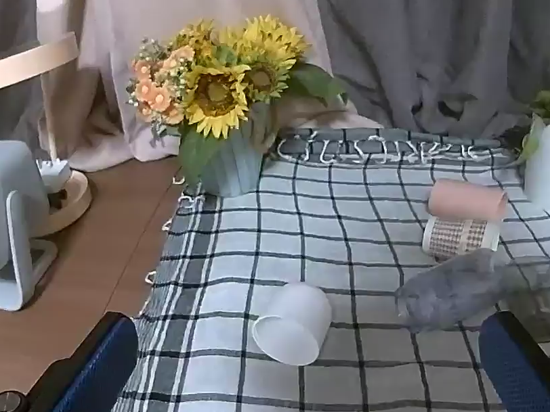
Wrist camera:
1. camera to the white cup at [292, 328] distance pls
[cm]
36.7 cm.
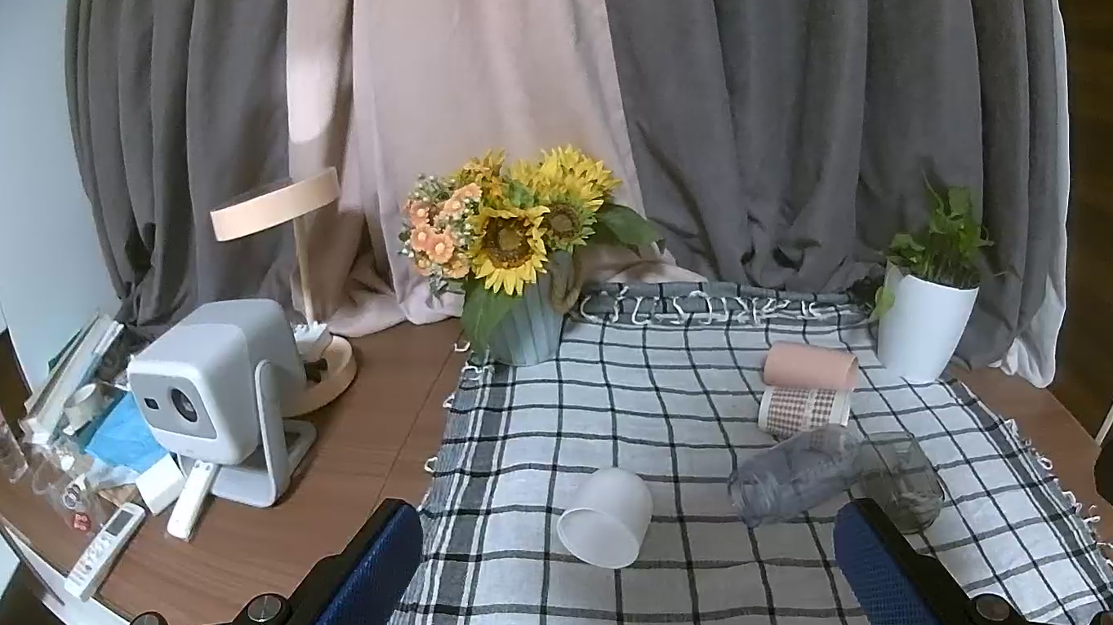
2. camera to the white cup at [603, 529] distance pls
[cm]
36.9 cm.
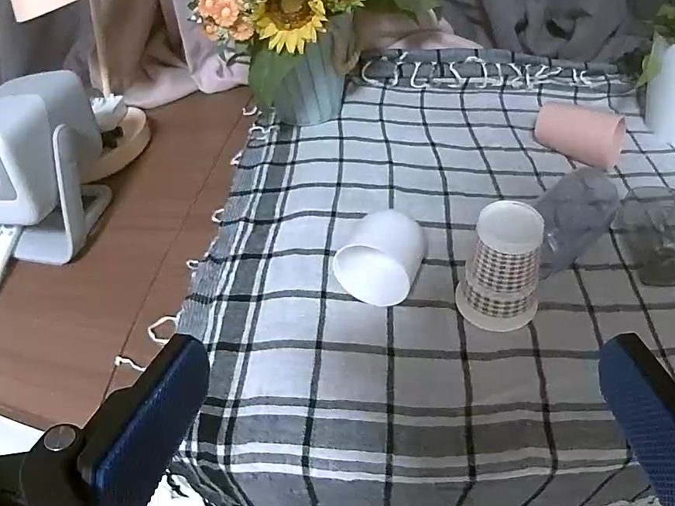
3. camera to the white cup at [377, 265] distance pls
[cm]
38.1 cm.
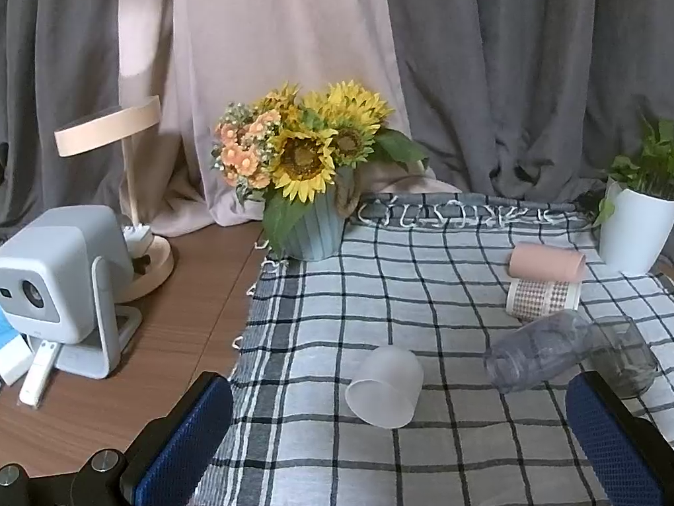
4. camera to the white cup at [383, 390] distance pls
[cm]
35.9 cm.
